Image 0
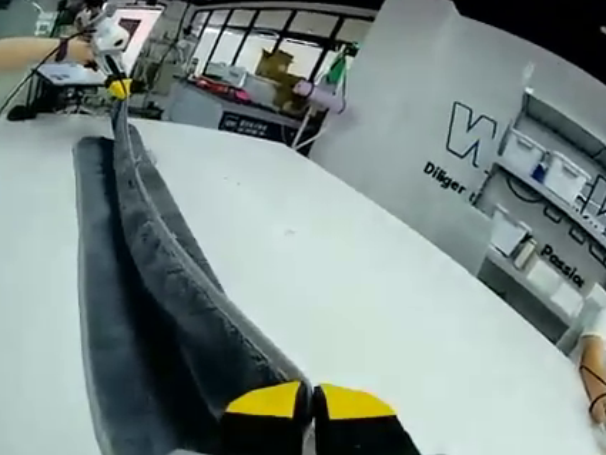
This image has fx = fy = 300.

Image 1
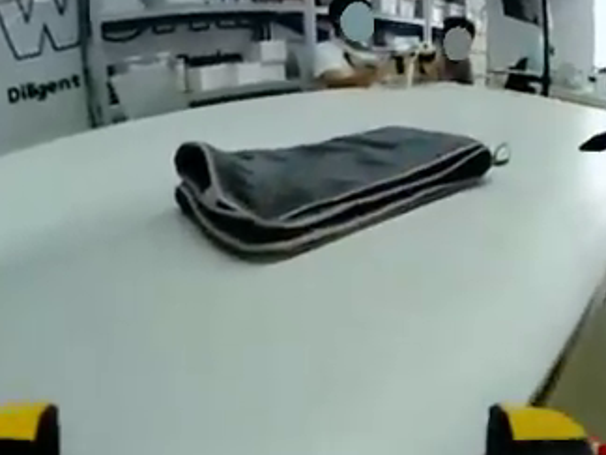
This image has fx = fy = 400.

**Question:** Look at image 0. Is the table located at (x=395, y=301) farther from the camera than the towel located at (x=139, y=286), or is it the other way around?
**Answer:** the table

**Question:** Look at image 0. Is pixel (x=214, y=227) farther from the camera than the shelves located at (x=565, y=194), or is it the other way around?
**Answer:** the shelves located at (x=565, y=194)

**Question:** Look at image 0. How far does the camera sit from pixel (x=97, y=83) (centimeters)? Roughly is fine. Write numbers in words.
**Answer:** sixty-two centimetres

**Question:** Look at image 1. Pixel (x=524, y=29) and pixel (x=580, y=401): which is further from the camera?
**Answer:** pixel (x=524, y=29)

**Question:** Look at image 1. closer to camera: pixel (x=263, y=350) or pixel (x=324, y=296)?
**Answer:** pixel (x=263, y=350)

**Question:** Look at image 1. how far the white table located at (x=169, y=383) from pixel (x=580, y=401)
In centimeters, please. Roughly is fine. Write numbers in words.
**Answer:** one hundred fifty-nine centimetres

